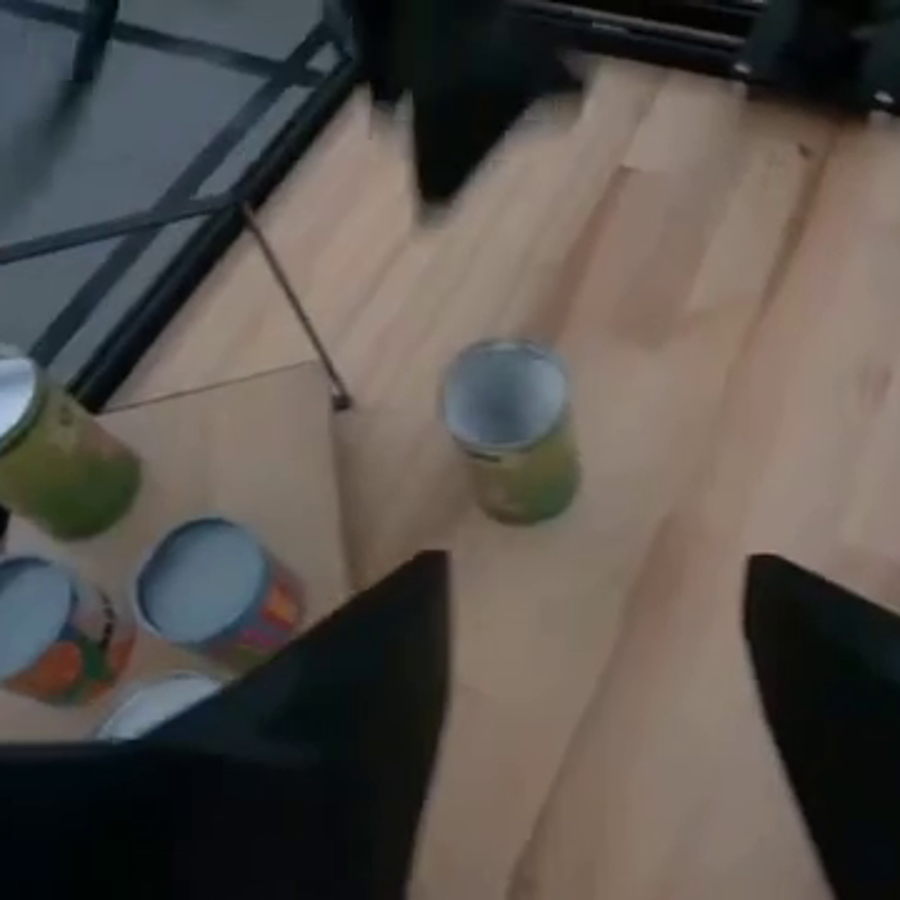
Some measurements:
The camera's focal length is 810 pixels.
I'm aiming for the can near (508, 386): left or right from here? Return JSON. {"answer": "left"}
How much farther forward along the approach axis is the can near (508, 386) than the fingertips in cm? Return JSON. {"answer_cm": 31.0}
